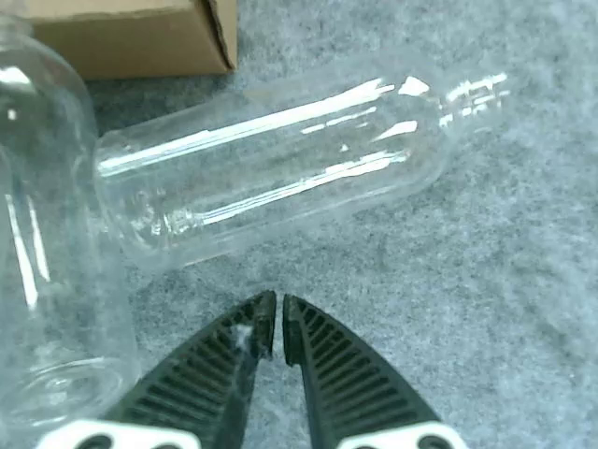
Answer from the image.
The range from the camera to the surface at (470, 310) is 133 millimeters.
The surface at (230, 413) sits 84 millimeters from the camera.
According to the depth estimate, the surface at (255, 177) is 142 millimeters from the camera.
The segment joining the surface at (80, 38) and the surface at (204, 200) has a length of 57 millimeters.
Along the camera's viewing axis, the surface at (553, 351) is 130 millimeters out.
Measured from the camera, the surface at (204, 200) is 142 millimeters away.
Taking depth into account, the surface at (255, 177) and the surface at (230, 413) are 79 millimeters apart.
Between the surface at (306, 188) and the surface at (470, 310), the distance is 65 millimeters.
